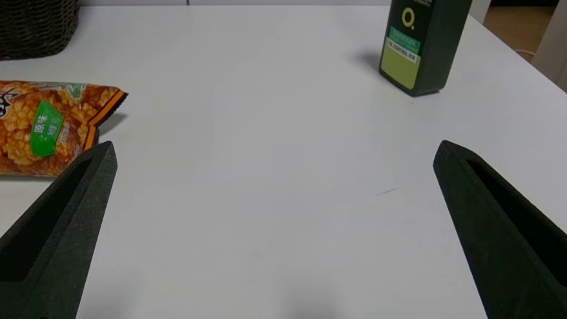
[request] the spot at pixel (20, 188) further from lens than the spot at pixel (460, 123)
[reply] no
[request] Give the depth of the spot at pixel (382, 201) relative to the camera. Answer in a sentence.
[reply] Looking through the camera, the spot at pixel (382, 201) is about 302 mm away.
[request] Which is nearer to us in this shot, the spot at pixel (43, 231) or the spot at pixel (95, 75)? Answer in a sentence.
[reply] In the depth comparison of the spot at pixel (43, 231) and the spot at pixel (95, 75), the closer one is the spot at pixel (43, 231).
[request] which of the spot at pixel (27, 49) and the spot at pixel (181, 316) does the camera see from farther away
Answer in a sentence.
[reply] In this photo, of the spot at pixel (27, 49) and the spot at pixel (181, 316), the more distant one is the spot at pixel (27, 49).
